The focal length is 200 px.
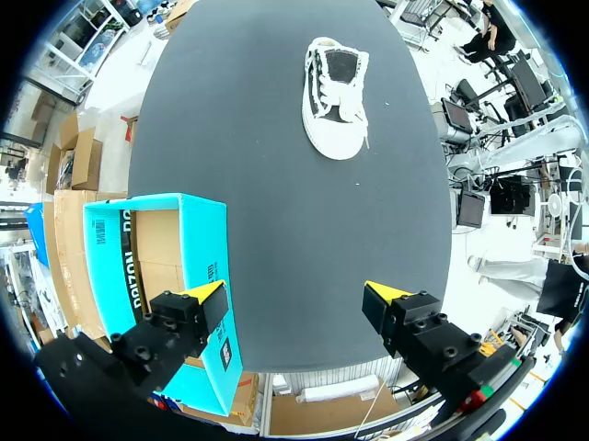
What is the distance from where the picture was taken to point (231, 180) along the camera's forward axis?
312mm

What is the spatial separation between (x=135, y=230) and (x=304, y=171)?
35.4 centimetres

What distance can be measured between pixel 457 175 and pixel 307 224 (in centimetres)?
120.7

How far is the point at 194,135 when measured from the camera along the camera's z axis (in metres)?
0.31

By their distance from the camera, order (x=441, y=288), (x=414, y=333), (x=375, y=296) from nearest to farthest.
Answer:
1. (x=414, y=333)
2. (x=375, y=296)
3. (x=441, y=288)

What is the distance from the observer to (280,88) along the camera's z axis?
0.31m

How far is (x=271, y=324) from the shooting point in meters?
0.32

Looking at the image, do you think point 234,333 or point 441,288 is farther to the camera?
point 441,288

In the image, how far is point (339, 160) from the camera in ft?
1.04

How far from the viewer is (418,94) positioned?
0.32m

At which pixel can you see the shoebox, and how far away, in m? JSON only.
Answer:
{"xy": [170, 277], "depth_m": 0.302}

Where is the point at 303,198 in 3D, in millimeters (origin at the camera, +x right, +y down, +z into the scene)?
(11, -28, 316)

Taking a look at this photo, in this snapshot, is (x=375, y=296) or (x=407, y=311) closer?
(x=407, y=311)

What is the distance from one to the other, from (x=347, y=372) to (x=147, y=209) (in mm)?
1442

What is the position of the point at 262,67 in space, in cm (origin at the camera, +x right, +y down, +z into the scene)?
(-6.9, -30.6, 31.0)

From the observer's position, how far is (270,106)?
31.2cm

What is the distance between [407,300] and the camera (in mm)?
72

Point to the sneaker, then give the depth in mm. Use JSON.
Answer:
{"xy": [333, 95], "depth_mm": 237}

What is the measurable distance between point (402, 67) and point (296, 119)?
12.97 inches
